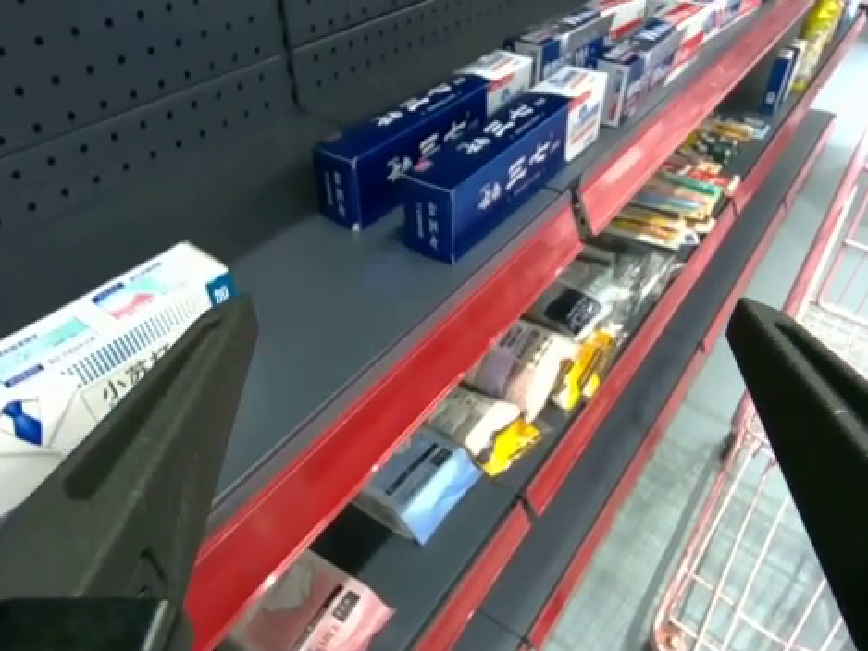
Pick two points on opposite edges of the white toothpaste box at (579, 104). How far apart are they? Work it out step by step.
Actual size ≈ 6.2 cm
Edge pixels: (563, 68), (595, 137)
Size in the image = sqrt((595 - 563)^2 + (137 - 68)^2) = 76 px
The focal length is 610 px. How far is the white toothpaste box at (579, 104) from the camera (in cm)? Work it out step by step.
Distance from the camera = focal length * actual size / size in the image = 610 * 6.2 / 76 = 49.8 cm
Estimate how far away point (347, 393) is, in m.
0.32
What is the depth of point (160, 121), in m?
0.50
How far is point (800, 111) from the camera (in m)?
1.55
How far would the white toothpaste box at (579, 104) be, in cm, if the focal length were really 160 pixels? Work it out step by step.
Distance from the camera = focal length * actual size / size in the image = 160 * 6.2 / 76 = 13.1 cm
